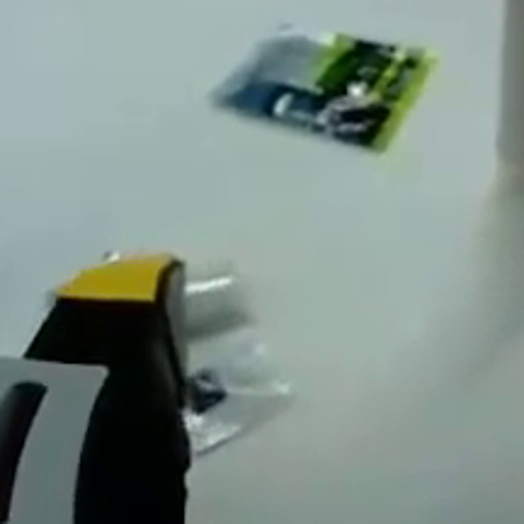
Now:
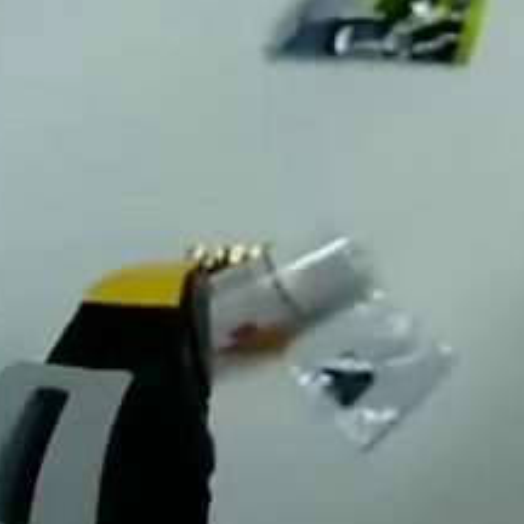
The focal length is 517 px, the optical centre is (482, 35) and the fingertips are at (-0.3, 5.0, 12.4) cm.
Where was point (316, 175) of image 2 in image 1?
[226, 219]
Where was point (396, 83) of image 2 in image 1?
[317, 156]
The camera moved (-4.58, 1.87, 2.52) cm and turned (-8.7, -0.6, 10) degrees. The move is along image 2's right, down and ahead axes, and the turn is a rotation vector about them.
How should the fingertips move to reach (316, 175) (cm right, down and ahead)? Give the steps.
Same point in image 1: (226, 219)
Lens distortion: too large to triangulate
Depth by eye ≈ 27.8 cm
Right of the camera ≈ -9.5 cm
Down from the camera ≈ 8.1 cm
Offset = (right, down, depth) - fingertips = (-9.5, 8.1, 27.8) - (-0.3, 5.0, 12.4) = (-9.2, 3.1, 15.4) cm
Is that point where the fingertips would close? no
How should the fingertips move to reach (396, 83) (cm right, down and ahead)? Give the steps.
Same point in image 1: (317, 156)
Lens distortion: too large to triangulate
Depth by eye ≈ 32.6 cm
Right of the camera = (x - centre x) × depth / focal length = (396 - 482) × 32.6 / 517 = -5.4 cm
Down from the camera = (y - centre y) × depth / focal length = (83 - 35) × 32.6 / 517 = 3.0 cm
Offset = (right, down, depth) - fingertips = (-5.4, 3.0, 32.6) - (-0.3, 5.0, 12.4) = (-5.1, -2.0, 20.2) cm
Is that point where the fingertips would close? no
